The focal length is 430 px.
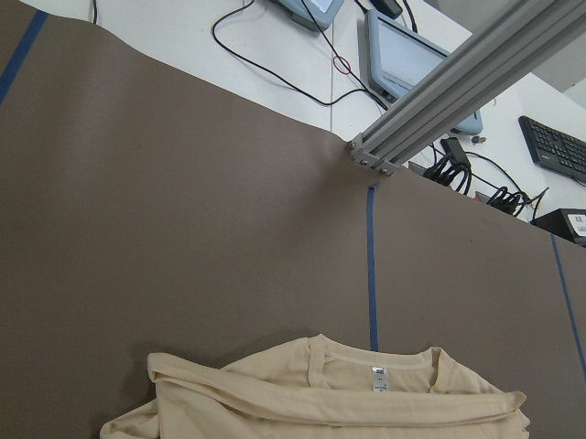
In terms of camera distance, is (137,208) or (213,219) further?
(213,219)

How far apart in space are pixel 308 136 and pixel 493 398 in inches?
14.96

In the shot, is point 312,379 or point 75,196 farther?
point 312,379

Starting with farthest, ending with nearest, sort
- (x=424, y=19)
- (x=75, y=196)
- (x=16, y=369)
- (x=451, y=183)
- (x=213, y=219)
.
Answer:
(x=424, y=19)
(x=451, y=183)
(x=213, y=219)
(x=75, y=196)
(x=16, y=369)

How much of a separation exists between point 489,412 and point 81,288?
449 millimetres

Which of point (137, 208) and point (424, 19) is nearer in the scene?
point (137, 208)

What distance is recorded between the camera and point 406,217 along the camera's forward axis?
1.844 ft

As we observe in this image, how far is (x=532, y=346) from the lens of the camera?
588mm

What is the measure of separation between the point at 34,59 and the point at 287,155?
0.868 feet

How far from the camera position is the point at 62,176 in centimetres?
36.0

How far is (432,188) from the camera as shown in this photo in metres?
0.62

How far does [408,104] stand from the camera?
46.8cm

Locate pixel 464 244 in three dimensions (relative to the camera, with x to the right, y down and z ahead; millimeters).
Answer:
(242, 32, 602)

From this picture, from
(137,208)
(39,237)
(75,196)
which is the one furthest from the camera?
(137,208)

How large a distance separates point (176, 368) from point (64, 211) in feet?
0.51

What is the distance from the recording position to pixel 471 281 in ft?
1.89

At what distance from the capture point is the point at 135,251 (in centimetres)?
36.5

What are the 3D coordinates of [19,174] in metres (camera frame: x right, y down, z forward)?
(-0.221, -0.039, 0.343)

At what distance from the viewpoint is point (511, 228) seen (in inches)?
26.84

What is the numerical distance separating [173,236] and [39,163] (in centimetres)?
12.4

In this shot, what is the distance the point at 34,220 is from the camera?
0.33 m

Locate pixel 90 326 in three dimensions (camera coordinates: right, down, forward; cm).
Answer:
(-15.5, 7.9, 32.4)

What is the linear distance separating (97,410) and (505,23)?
45.8 centimetres
